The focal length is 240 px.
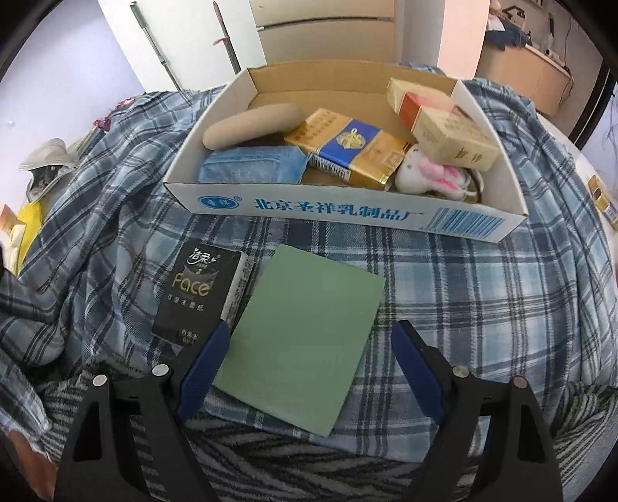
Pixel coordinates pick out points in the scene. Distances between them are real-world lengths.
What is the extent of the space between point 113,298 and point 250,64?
1492 millimetres

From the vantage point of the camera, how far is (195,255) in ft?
0.431

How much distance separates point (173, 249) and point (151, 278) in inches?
1.10

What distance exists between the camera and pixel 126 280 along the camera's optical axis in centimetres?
13.6

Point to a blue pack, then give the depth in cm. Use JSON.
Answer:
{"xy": [251, 165], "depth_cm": 14.4}

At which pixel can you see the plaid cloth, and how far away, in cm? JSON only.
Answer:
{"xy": [463, 293], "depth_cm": 12.4}

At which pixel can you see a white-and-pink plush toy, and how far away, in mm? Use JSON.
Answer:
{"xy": [429, 176], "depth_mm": 130}

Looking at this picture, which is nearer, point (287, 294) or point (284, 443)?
point (284, 443)

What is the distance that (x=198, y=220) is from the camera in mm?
168

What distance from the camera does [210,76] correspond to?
106.4cm

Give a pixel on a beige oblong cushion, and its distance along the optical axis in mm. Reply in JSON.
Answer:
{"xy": [253, 126], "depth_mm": 140}

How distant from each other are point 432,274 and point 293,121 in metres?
0.139

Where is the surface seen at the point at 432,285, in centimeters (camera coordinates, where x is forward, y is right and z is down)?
(12.9, 7.5, 1.7)

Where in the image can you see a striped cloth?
(309,463)

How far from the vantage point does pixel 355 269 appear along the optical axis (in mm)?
136

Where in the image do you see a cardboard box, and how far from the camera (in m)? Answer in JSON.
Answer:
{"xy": [347, 210], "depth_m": 0.133}

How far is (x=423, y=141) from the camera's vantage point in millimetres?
126

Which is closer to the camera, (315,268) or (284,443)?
(284,443)

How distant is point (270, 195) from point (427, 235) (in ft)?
0.335

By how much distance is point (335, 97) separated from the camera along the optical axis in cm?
20.7

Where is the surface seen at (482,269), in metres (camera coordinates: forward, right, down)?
(0.127, 0.116, 0.008)

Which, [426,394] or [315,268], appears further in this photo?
[315,268]

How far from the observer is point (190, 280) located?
12.5 cm
